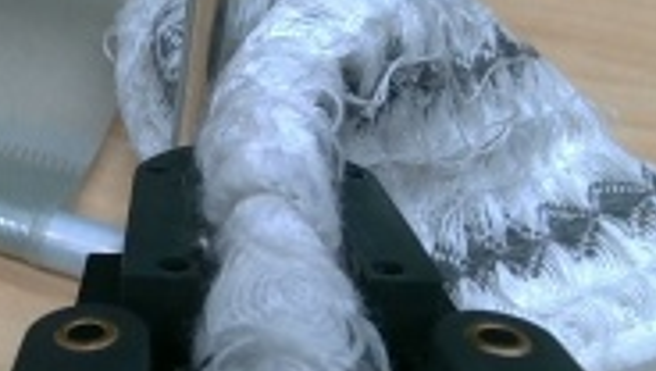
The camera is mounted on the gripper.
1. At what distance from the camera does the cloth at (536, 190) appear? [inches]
about 6.0 inches
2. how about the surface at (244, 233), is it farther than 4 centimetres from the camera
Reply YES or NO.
YES
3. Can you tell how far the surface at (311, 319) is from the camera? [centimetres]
about 7.6 centimetres
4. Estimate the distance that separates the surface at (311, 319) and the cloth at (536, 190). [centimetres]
about 8.6 centimetres
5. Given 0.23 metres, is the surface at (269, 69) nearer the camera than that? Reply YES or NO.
YES
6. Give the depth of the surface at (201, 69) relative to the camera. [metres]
about 0.123 metres
